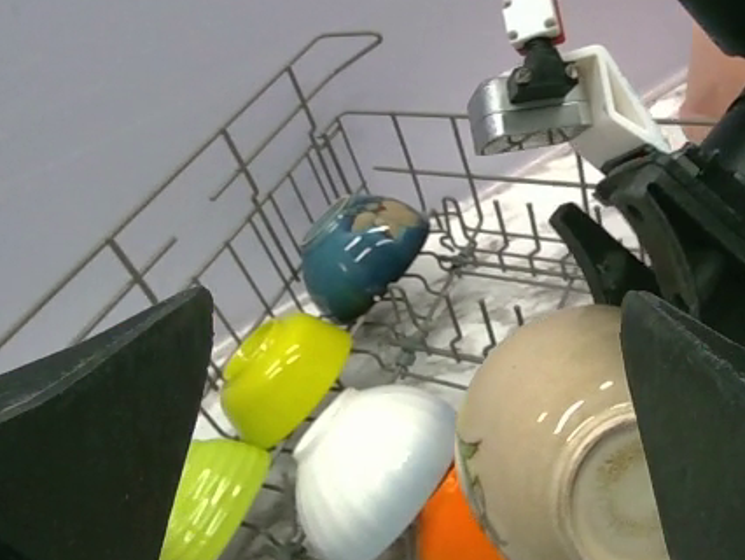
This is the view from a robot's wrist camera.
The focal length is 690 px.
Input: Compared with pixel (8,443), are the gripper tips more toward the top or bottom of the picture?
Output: Top.
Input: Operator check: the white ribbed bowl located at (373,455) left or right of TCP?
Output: Left.
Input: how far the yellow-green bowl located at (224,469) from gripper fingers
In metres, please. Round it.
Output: 0.35 metres.
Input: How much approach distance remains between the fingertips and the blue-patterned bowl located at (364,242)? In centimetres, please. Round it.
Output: 26 centimetres.
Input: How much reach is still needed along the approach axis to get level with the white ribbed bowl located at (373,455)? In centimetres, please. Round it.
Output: 6 centimetres.
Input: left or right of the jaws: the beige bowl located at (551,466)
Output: Right.
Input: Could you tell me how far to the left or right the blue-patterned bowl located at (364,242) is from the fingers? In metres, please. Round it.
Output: 0.06 metres left.
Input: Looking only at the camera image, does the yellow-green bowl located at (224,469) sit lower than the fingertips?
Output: Yes.
